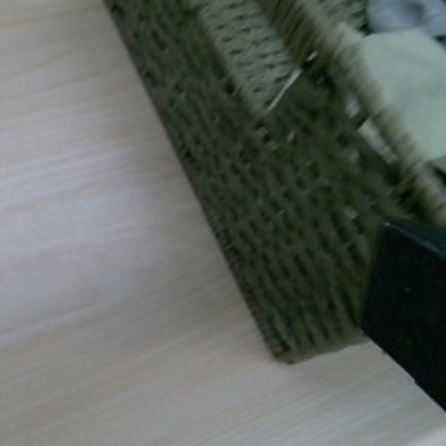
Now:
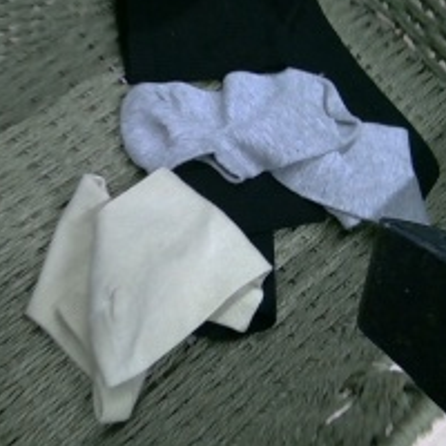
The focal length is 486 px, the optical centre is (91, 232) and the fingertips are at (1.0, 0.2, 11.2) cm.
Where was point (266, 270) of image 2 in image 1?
out of view
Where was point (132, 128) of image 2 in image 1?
[381, 8]
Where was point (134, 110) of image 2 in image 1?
out of view
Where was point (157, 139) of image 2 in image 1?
[408, 18]
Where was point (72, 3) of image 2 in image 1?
out of view
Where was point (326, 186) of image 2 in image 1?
out of view
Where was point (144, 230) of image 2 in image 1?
[404, 61]
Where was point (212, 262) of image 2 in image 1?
out of view
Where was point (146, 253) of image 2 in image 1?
[406, 75]
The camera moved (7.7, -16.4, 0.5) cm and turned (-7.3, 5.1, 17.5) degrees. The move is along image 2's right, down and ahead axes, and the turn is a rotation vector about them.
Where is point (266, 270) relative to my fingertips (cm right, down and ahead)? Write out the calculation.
Same point in image 1: out of view, so can't triangulate
Depth: about 24.9 cm
Right of the camera = (x - centre x) * depth / focal length = (266 - 91) * 24.9 / 486 = 9.0 cm
Down from the camera = (y - centre y) * depth / focal length = (270 - 232) * 24.9 / 486 = 1.9 cm
From the fingertips = (right, down, depth) - fingertips = (9.0, 1.9, 24.9) - (1.0, 0.2, 11.2) = (8.0, 1.7, 13.7) cm
Would closing now pinch that exact spot? no
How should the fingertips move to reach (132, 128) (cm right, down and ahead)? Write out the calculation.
Same point in image 1: (381, 8)
Lens distortion: small
With the camera's turn undone = (381, 8) rotated by (7.3, -5.1, -17.5) degrees = (255, -135)
Shift in y = -135 - 128 = -263 px
Pixels from centre = -135 - 232 = -367 px
Depth = (focal length * move down - pixels from centre * move ahead) / shift = (486 * (-16.4) - (-367) * 0.5) / (-263) = (-7970.4 - (-183.5)) / (-263) = -7786.9 / (-263) = 29.6 cm
Right of the camera = (x - centre x) * depth / focal length = (132 - 91) * 29.6 / 486 = 2.5 cm
Down from the camera = (y - centre y) * depth / focal length = (128 - 232) * 29.6 / 486 = -6.3 cm
From the fingertips = (right, down, depth) - fingertips = (2.5, -6.3, 29.6) - (1.0, 0.2, 11.2) = (1.5, -6.5, 18.4) cm
Would closing now pinch that exact spot? no
